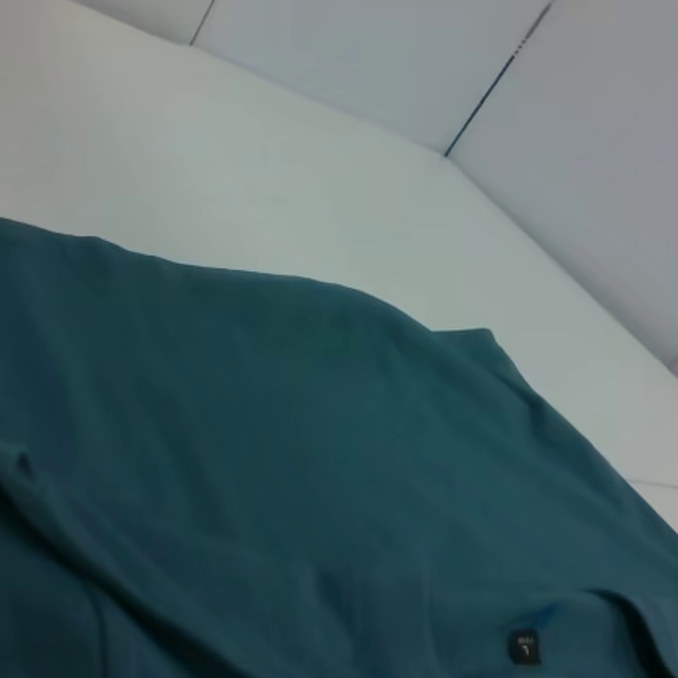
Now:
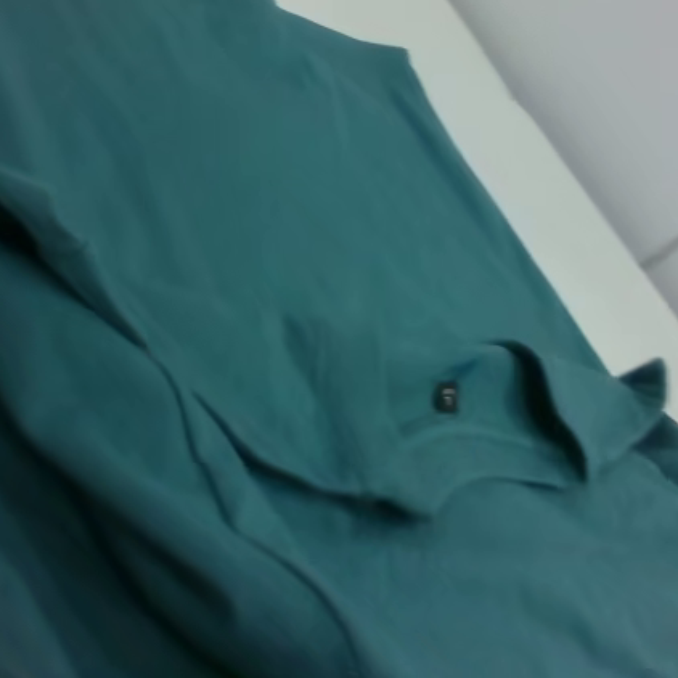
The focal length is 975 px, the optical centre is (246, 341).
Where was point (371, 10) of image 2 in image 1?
[634, 451]
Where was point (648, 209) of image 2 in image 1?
out of view
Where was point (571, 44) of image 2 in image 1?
out of view
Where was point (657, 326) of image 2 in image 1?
out of view
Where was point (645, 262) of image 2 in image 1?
out of view
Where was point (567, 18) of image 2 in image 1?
out of view
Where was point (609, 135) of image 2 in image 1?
out of view
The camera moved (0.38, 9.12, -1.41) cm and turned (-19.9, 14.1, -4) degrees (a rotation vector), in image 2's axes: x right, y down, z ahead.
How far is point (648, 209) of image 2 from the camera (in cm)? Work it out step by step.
Match in image 1: out of view, so can't triangulate
Estimated depth: about 91.4 cm
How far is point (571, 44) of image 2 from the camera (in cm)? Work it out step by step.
Match in image 1: out of view, so can't triangulate
Estimated depth: about 94.0 cm
